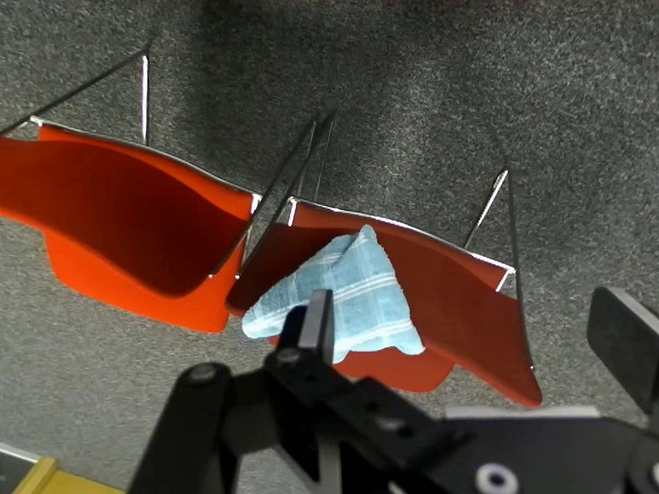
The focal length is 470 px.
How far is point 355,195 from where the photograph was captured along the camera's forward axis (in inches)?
53.43

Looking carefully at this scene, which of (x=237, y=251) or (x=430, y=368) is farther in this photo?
(x=430, y=368)

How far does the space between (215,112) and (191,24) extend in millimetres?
222

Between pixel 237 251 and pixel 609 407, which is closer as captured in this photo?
pixel 237 251

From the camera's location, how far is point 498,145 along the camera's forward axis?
46.32 inches

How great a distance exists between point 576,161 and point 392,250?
689mm

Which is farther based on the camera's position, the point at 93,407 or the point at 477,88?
the point at 93,407

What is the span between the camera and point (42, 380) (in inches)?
92.26

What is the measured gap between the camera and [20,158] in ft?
2.613

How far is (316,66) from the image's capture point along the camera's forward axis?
117.2 centimetres

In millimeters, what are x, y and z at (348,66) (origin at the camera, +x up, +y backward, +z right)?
(443, -1153, 48)

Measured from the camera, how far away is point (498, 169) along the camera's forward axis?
121.3 centimetres

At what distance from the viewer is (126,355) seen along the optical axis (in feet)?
6.810

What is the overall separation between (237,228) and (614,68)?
2.954 feet

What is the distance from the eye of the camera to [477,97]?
1.121m

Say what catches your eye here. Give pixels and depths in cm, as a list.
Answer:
- red chair [467, 309]: 70.2 cm

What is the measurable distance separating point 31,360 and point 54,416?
45.2 centimetres

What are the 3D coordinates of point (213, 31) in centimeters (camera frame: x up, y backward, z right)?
(53.1, -118.1, -28.1)
